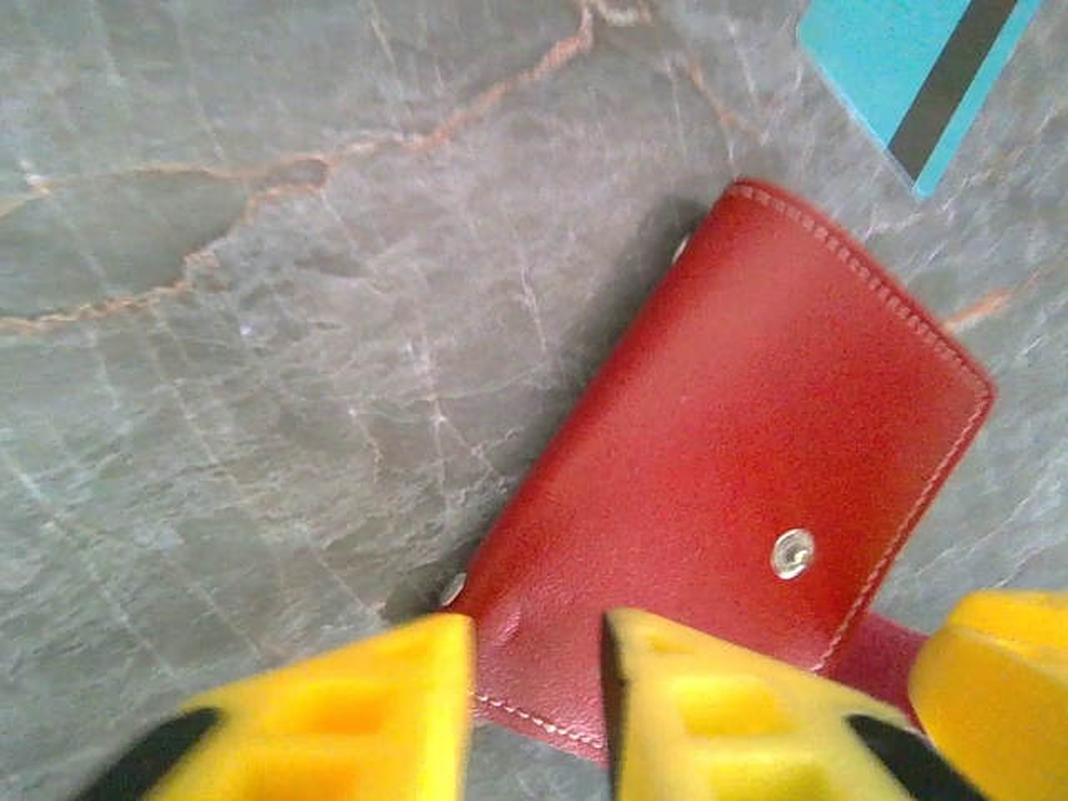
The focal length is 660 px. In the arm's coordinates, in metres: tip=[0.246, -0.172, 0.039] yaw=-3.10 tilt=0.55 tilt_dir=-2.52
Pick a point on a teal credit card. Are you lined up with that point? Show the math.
Teal credit card: pixel (913, 65)
Going straight down, the gripper lands at: (490, 600)
Gap right in the picture ≈ 0.109 m
Gap up in the picture ≈ 0.099 m
Picture right, in the arm's axes = (cos(yaw), sin(yaw)) = (cos(-3.10), sin(-3.10)) = (-0.999, -0.042)
Picture up, in the arm's axes = (-sin(yaw), cos(yaw)) = (0.042, -0.999)
Move = gap right × picture right + gap up × picture up = 0.109 × (-0.999, -0.042) + 0.099 × (0.042, -0.999) = (-0.105, -0.103) m
Goal = tip + move = (0.246, -0.172) + (-0.105, -0.103) = (0.141, -0.275) m
Length of the move = √((-0.105)² + (-0.103)²) = 0.147 m
Lined up (within 0.02 m)? 0.147 ≥ 0.02, so no
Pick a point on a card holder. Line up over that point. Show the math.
Card holder: pixel (731, 484)
Going straight down, the gripper lands at: (490, 600)
Gap right in the picture ≈ 0.045 m
Gap up in the picture ≈ 0.015 m
Picture right, in the arm's axes = (cos(yaw), sin(yaw)) = (cos(-3.10), sin(-3.10)) = (-0.999, -0.042)
Picture up, in the arm's axes = (-sin(yaw), cos(yaw)) = (0.042, -0.999)
Move = gap right × picture right + gap up × picture up = 0.045 × (-0.999, -0.042) + 0.015 × (0.042, -0.999) = (-0.044, -0.017) m
Goal = tip + move = (0.246, -0.172) + (-0.044, -0.017) = (0.202, -0.189) m
Length of the move = √((-0.044)² + (-0.017)²) = 0.047 m
Lined up to begin with (within 0.02 m)? 0.047 ≥ 0.02, so no
